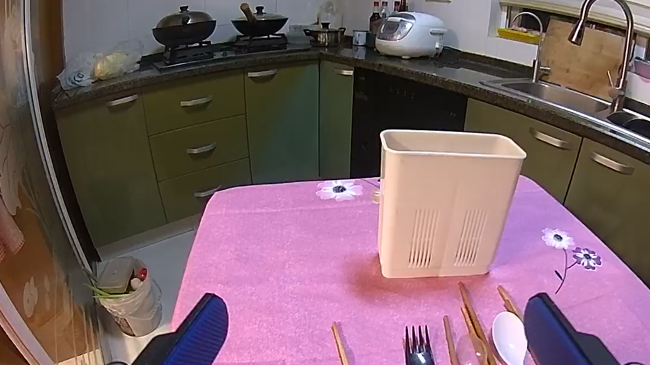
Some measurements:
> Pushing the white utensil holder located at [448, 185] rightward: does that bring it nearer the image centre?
no
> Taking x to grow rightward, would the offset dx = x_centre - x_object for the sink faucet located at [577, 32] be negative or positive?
negative
